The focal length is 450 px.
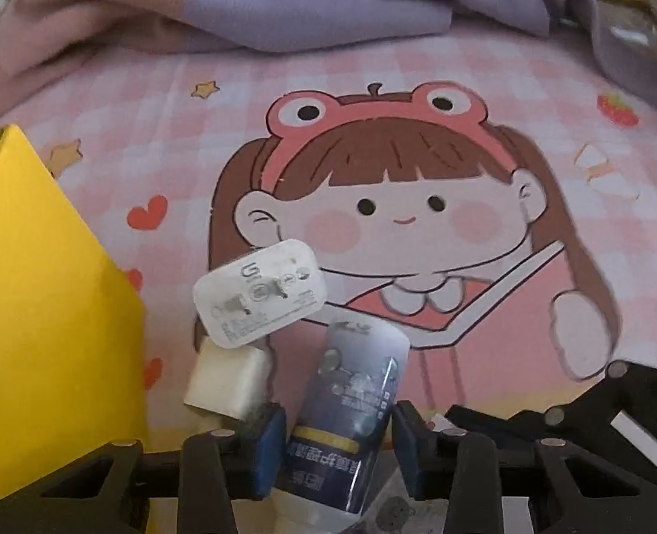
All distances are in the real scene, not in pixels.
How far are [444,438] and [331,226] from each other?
0.144 m

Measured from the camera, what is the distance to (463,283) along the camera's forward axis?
0.680 ft

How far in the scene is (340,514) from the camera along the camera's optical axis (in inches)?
4.75

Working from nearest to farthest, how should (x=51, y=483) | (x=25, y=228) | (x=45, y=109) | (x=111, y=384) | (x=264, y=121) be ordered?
(x=51, y=483) → (x=25, y=228) → (x=111, y=384) → (x=264, y=121) → (x=45, y=109)

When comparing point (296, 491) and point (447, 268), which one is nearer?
point (296, 491)

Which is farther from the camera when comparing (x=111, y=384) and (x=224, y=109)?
(x=224, y=109)

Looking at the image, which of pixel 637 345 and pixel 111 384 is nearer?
pixel 111 384

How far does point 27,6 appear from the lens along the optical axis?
275mm

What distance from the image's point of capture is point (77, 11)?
275 mm

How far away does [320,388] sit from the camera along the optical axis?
13.3 centimetres

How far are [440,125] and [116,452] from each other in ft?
0.815

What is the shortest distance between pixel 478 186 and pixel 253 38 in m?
0.185

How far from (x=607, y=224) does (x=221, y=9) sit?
0.918ft

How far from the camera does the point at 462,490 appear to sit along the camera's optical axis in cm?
7.2

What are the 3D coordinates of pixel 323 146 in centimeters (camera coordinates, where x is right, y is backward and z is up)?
(-0.3, -25.5, 7.0)

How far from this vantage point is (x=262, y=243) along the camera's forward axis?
0.727 ft

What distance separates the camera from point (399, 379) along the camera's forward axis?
5.54 inches

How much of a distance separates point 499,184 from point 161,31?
0.276m

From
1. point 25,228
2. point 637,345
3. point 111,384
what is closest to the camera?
point 25,228

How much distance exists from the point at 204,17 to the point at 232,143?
0.104 m

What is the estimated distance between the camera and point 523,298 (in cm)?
20.2

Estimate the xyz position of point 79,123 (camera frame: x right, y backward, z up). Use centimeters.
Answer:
(-18.3, -28.5, 10.9)

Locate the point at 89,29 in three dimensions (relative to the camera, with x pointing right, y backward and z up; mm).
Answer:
(-194, -292, 196)
